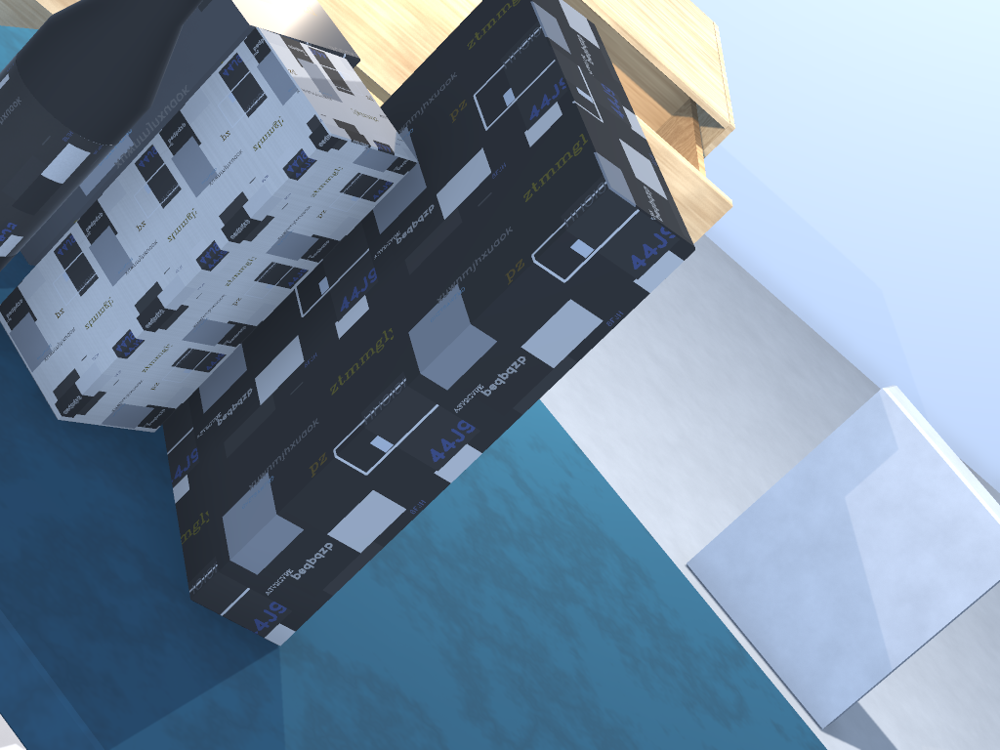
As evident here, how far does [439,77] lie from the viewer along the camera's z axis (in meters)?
1.231

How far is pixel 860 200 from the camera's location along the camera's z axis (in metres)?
4.582

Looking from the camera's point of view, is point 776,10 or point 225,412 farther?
point 776,10

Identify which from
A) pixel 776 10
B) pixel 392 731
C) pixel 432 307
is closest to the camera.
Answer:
pixel 432 307

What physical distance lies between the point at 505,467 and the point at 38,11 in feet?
2.963

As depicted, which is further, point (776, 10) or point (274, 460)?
point (776, 10)

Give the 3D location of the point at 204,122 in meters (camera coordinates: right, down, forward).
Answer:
(-0.134, -0.115, 1.175)

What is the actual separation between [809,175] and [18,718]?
3.615 metres

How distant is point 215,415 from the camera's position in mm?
1239

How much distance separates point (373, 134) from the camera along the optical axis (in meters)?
1.176

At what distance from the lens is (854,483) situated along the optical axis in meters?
3.316

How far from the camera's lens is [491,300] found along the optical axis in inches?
43.59

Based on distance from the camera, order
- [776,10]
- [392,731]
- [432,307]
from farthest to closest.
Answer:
[776,10], [392,731], [432,307]

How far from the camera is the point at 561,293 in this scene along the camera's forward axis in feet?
3.643

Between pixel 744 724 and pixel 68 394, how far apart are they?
526mm

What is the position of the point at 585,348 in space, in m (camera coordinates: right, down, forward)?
(0.037, -0.012, 1.132)

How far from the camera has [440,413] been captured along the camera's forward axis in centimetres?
113.8

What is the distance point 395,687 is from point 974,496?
2.098 m

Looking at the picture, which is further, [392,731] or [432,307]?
[392,731]

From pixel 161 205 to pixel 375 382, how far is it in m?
0.134

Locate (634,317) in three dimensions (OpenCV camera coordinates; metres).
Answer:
(0.208, -0.088, 3.994)

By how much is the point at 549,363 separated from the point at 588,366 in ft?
8.387

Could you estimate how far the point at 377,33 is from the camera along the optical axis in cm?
209.3
